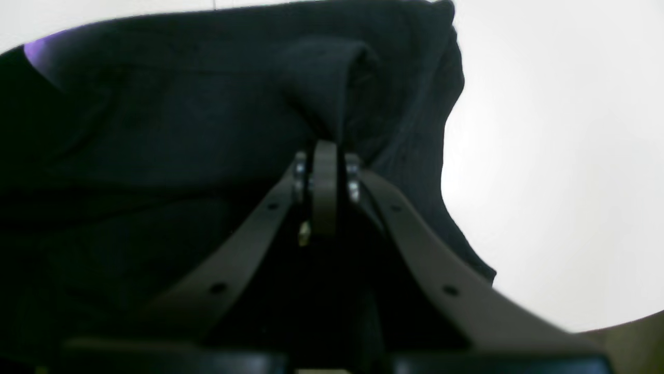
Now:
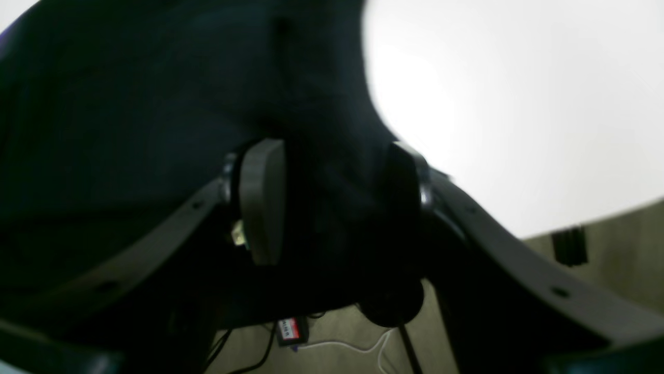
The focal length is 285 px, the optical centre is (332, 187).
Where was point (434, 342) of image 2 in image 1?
out of view
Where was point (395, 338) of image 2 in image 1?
out of view
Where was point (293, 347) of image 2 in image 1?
out of view
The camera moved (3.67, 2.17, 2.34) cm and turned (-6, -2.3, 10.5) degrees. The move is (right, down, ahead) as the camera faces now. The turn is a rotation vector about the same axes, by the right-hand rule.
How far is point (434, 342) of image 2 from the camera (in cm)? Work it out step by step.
Match in image 1: out of view, so can't triangulate
Depth by eye ≈ 90.6 cm
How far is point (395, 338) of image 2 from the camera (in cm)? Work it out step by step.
Match in image 1: out of view, so can't triangulate
Depth by eye ≈ 91.2 cm
